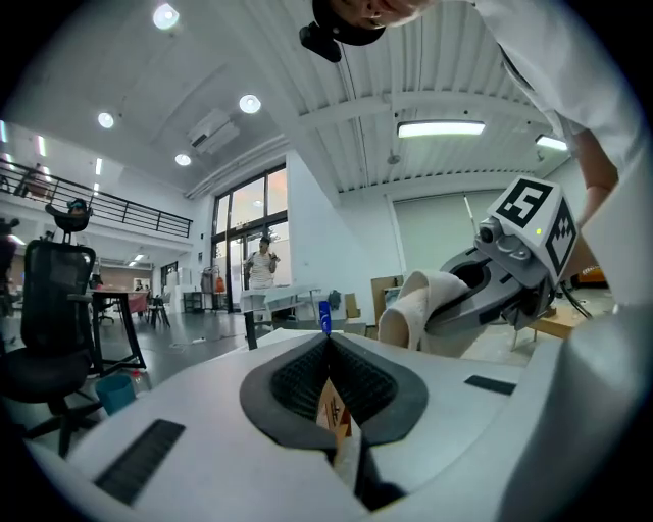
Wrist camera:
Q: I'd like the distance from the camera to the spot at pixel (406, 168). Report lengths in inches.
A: Roughly 122.8 inches.
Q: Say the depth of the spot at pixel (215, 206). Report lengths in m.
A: I'd say 5.650 metres.
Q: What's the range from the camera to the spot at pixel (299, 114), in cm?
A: The spot at pixel (299, 114) sits about 160.1 centimetres away.
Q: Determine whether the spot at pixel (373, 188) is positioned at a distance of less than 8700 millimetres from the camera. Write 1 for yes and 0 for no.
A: 1
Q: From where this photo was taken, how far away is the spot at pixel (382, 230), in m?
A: It's roughly 3.575 metres from the lens.
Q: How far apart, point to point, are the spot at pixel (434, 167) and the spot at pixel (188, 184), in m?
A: Roughly 8.986 metres in a straight line.
